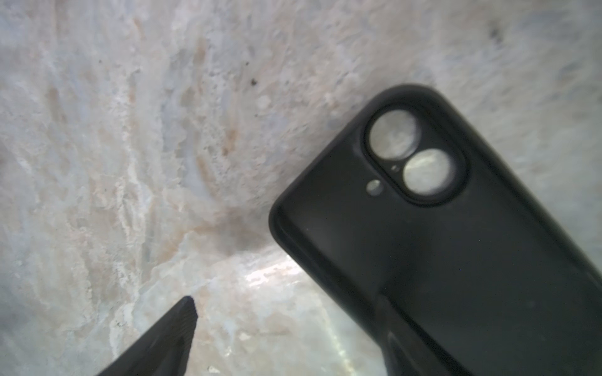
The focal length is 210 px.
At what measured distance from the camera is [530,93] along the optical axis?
2.53 inches

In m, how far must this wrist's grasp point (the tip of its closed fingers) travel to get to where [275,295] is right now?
0.016

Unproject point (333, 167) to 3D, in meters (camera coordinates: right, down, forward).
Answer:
(0.019, -0.008, 0.084)

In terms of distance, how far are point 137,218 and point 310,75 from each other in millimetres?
114

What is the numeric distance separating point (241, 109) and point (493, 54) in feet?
0.279

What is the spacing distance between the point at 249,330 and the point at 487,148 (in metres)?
0.136

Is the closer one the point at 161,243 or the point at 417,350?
the point at 417,350

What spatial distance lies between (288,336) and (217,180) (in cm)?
8.8

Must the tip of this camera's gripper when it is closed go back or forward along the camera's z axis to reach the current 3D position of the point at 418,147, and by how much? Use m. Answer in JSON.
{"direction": "back", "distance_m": 0.019}

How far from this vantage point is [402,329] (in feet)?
0.238

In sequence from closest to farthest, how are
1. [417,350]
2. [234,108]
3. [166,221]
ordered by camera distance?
[417,350], [234,108], [166,221]

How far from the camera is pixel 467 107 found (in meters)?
0.069

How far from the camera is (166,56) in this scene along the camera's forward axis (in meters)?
0.089

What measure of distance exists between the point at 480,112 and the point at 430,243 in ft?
0.152

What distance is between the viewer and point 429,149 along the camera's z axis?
7.5 cm

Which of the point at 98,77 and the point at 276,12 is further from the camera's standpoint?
the point at 98,77

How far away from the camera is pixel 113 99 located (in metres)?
0.100

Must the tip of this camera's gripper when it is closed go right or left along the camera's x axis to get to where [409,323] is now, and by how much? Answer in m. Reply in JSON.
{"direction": "right", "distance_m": 0.044}

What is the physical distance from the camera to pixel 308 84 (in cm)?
7.9

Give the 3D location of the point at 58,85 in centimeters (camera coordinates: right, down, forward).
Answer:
(-11.4, -4.9, 10.6)

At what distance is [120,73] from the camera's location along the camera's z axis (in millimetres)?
96

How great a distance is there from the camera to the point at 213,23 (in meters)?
0.081

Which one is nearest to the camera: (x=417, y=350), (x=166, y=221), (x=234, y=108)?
(x=417, y=350)

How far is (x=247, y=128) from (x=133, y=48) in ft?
0.196

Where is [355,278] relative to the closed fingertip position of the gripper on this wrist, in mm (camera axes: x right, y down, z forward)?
(33, -12, 1)

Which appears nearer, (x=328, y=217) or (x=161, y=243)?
(x=328, y=217)

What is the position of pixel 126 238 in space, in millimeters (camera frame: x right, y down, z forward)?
(-94, 28, 125)
